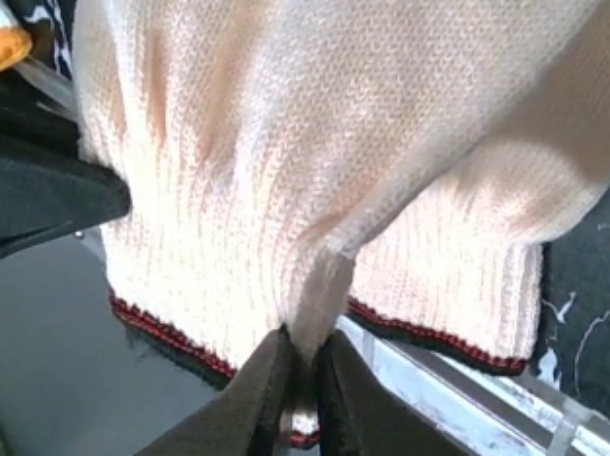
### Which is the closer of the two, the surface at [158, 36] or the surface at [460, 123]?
Of the surface at [460, 123] and the surface at [158, 36], the one nearer the lens is the surface at [460, 123].

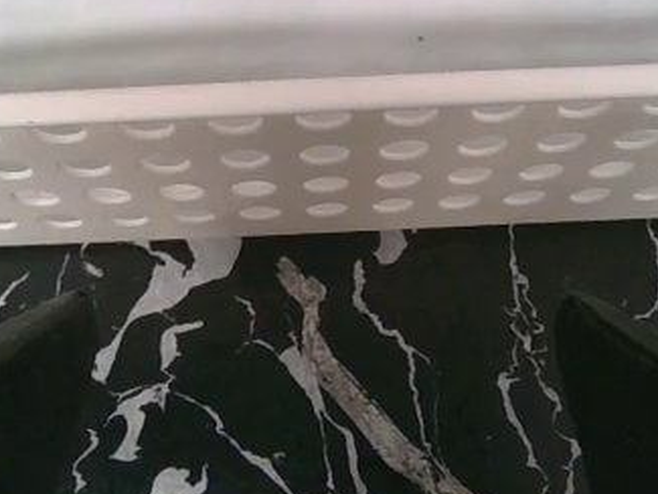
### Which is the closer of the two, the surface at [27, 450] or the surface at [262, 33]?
Of the surface at [262, 33] and the surface at [27, 450], the one nearer the lens is the surface at [27, 450].

